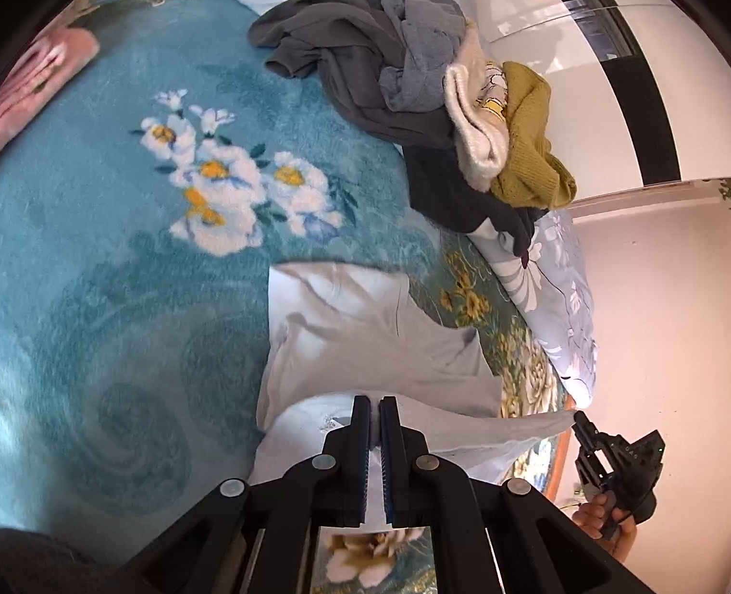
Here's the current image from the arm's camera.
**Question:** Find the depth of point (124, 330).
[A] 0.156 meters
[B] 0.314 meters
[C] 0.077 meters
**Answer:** [A] 0.156 meters

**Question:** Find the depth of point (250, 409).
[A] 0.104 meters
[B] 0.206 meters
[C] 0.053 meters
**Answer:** [B] 0.206 meters

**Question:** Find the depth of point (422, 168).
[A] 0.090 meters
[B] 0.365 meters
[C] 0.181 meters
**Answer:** [B] 0.365 meters

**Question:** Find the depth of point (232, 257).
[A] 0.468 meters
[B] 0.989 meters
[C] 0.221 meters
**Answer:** [C] 0.221 meters

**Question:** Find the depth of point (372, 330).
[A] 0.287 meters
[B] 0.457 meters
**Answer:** [A] 0.287 meters

